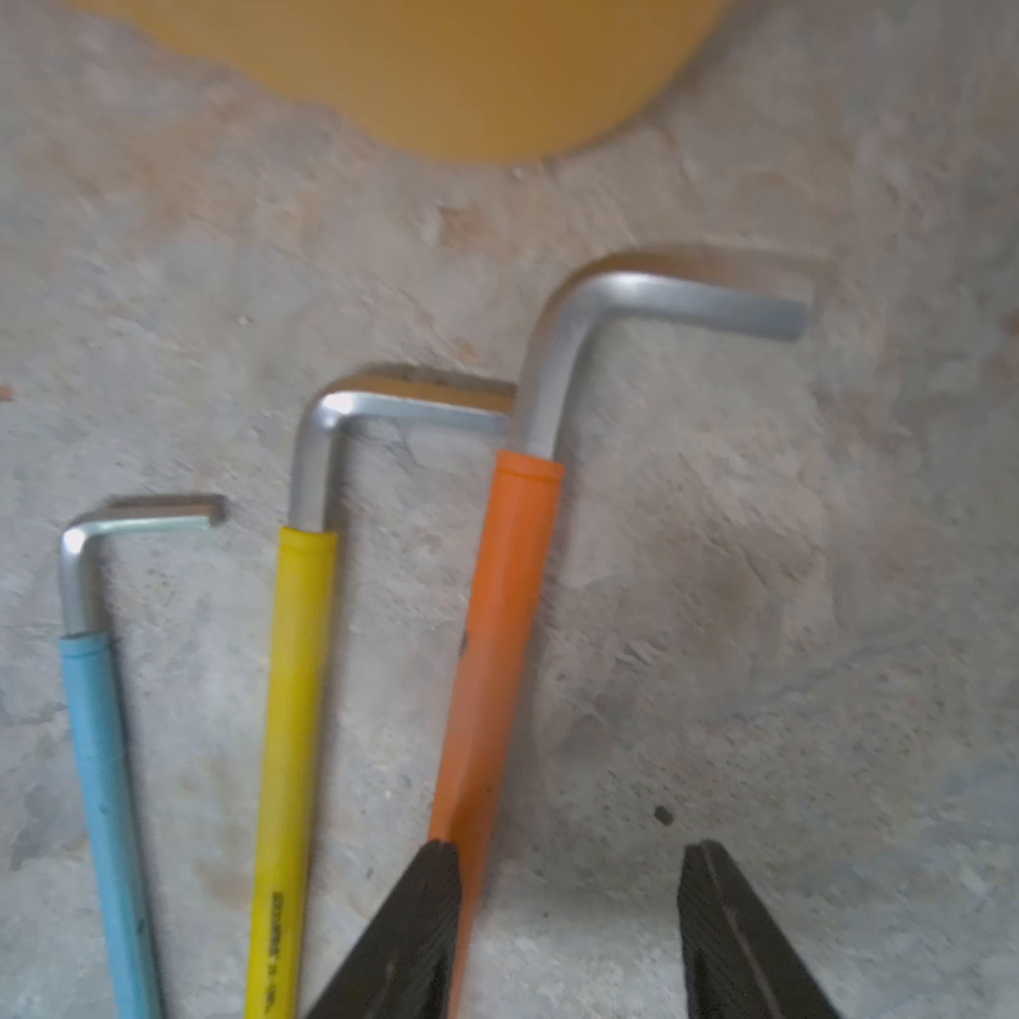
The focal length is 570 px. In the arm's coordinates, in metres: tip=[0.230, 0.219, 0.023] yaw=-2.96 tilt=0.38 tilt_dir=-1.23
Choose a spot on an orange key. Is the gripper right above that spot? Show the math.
Orange key: pixel (500, 652)
Spot straight below the gripper: (581, 811)
Offset right in the picture ≈ -0.014 m
Offset up in the picture ≈ 0.031 m
Picture right, in the arm's axes = (cos(yaw), sin(yaw)) = (cos(-2.96), sin(-2.96)) = (-0.984, -0.181)
Picture up, in the arm's axes = (-sin(yaw), cos(yaw)) = (0.181, -0.984)
Move = offset right × picture right + offset up × picture up = -0.014 × (-0.984, -0.181) + 0.031 × (0.181, -0.984) = (0.019, -0.028) m
Goal = tip + move = (0.230, 0.219) + (0.019, -0.028) = (0.249, 0.191) m
Length of the move = √(0.019² + (-0.028)²) = 0.034 m
Lined up (within 0.02 m)? 0.034 ≥ 0.02, so no
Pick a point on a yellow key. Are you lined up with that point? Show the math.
Yellow key: pixel (298, 706)
Spot straight below the gripper: (581, 811)
Offset right in the picture ≈ -0.051 m
Offset up in the picture ≈ 0.021 m
Picture right, in the arm's axes = (cos(yaw), sin(yaw)) = (cos(-2.96), sin(-2.96)) = (-0.984, -0.181)
Picture up, in the arm's axes = (-sin(yaw), cos(yaw)) = (0.181, -0.984)
Move = offset right × picture right + offset up × picture up = -0.051 × (-0.984, -0.181) + 0.021 × (0.181, -0.984) = (0.054, -0.011) m
Goal = tip + move = (0.230, 0.219) + (0.054, -0.011) = (0.284, 0.208) m
Length of the move = √(0.054² + (-0.011)²) = 0.055 m
Lined up (within 0.02 m)? 0.055 ≥ 0.02, so no
